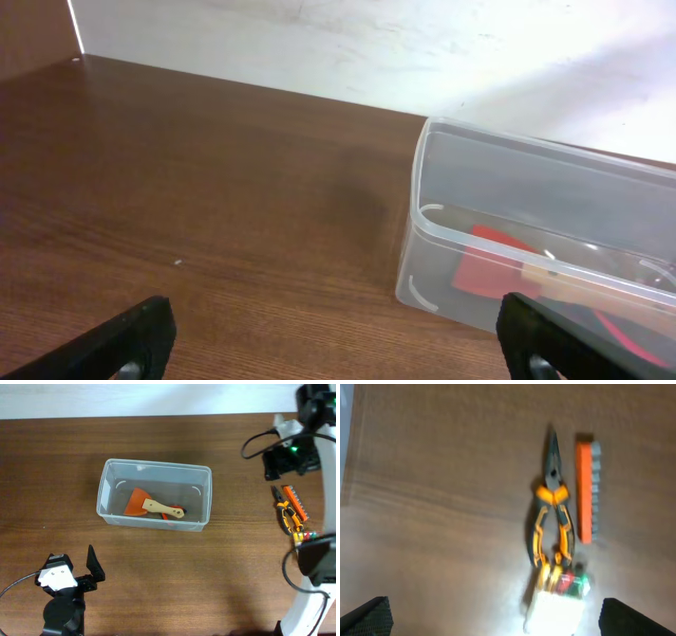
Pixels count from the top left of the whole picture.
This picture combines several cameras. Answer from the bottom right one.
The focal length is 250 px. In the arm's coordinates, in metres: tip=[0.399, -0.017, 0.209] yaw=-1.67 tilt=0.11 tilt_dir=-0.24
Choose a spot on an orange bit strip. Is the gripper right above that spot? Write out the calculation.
Orange bit strip: pixel (586, 490)
Where the gripper would land: (491, 491)
Offset right in the image ≈ 0.111 m
Offset up in the image ≈ 0.007 m
Image right, in the arm's axes = (cos(yaw), sin(yaw)) = (cos(-1.67), sin(-1.67)) = (-0.099, -0.995)
Image up, in the arm's axes = (-sin(yaw), cos(yaw)) = (0.995, -0.099)
Move = offset right · image right + offset up · image up = 0.111 · (-0.099, -0.995) + 0.007 · (0.995, -0.099) = (-0.004, -0.111) m
New position = tip + move = (0.399, -0.017) + (-0.004, -0.111) = (0.395, -0.128) m
Distance to move = √((-0.004)² + (-0.111)²) = 0.111 m
Lined up (within 0.02 m)? 0.111 ≥ 0.02, so no
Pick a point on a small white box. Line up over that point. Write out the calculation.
Small white box: pixel (556, 611)
Where the gripper would land: (491, 491)
Offset right in the image ≈ 0.088 m
Offset up in the image ≈ -0.156 m
Image right, in the arm's axes = (cos(yaw), sin(yaw)) = (cos(-1.67), sin(-1.67)) = (-0.099, -0.995)
Image up, in the arm's axes = (-sin(yaw), cos(yaw)) = (0.995, -0.099)
Move = offset right · image right + offset up · image up = 0.088 · (-0.099, -0.995) + (-0.156) · (0.995, -0.099) = (-0.164, -0.072) m
New position = tip + move = (0.399, -0.017) + (-0.164, -0.072) = (0.235, -0.089) m
Distance to move = √((-0.164)² + (-0.072)²) = 0.179 m
Already lined up (within 0.02 m)? 0.179 ≥ 0.02, so no
